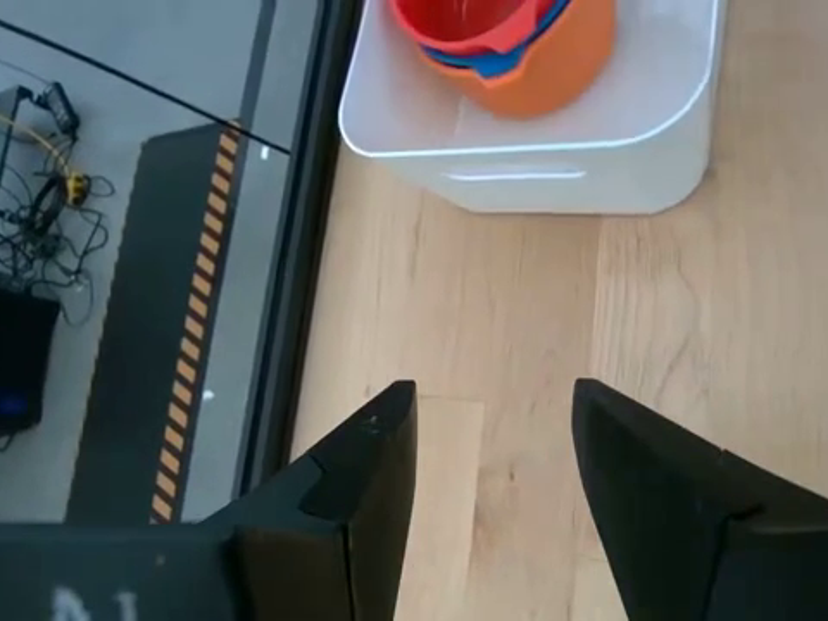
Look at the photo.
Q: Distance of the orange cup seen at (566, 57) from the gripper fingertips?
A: roughly 17.3 centimetres
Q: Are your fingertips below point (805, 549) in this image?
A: no
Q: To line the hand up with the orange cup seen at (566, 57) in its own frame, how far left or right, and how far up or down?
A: 3.8 centimetres right and 7.7 centimetres up
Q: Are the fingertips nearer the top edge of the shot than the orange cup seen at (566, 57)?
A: no
